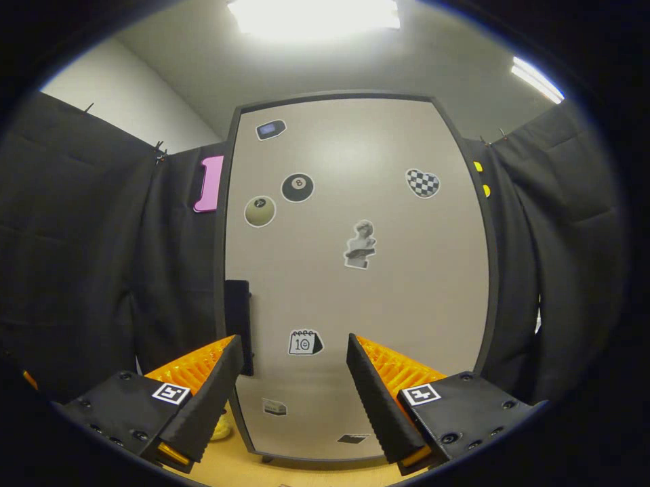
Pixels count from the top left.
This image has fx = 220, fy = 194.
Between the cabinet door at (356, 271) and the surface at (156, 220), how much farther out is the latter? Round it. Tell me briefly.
Depth difference is 0.50 m.
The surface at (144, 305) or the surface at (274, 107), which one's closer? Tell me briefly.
The surface at (274, 107) is the nearer one.
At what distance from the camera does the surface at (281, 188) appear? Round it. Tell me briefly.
About 0.29 m.
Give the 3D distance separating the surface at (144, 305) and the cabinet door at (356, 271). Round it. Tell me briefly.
0.91 m or so.
